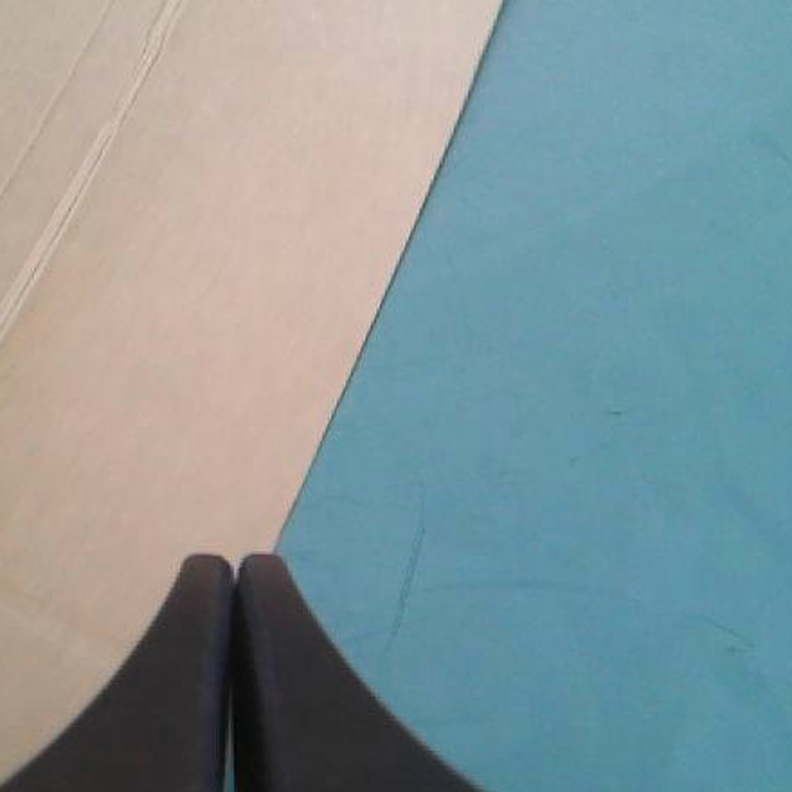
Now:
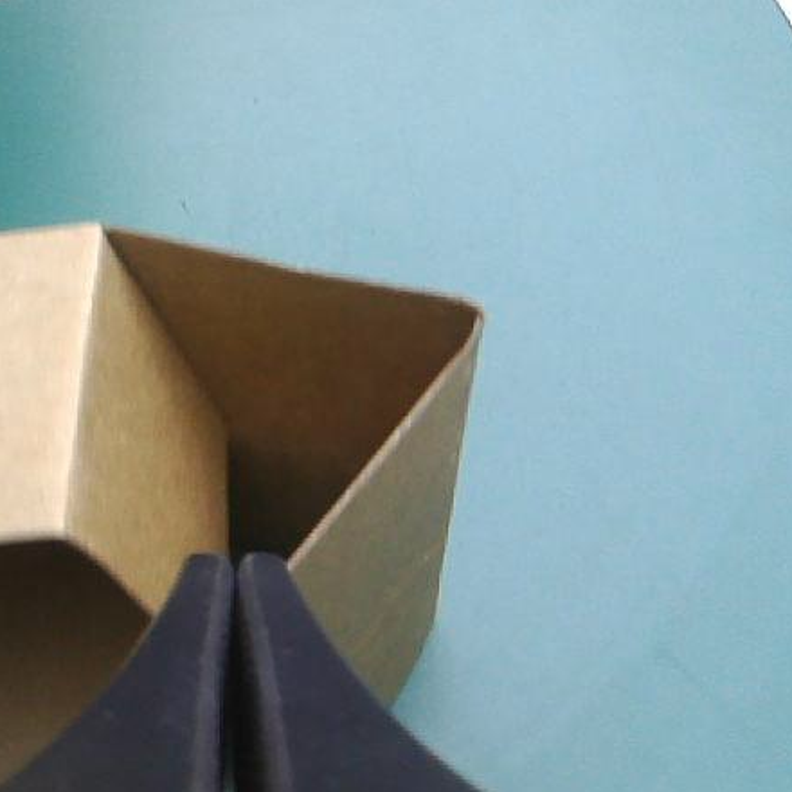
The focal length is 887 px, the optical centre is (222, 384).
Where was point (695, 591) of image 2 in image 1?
out of view
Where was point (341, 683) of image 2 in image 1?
on the gripper
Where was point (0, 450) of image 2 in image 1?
out of view
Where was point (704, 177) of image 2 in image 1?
out of view
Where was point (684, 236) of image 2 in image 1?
out of view
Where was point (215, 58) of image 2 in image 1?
out of view
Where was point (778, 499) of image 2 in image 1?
out of view
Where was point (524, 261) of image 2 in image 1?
out of view
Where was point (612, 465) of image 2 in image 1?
out of view
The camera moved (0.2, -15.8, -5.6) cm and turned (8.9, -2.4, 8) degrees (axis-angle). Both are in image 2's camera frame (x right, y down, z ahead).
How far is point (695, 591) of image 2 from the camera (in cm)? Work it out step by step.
Match in image 1: out of view, so can't triangulate
Depth ≈ 34.7 cm
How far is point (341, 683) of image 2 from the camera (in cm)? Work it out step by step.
Match in image 1: it moves with the camera, so can't triangulate
Depth ≈ 8.6 cm
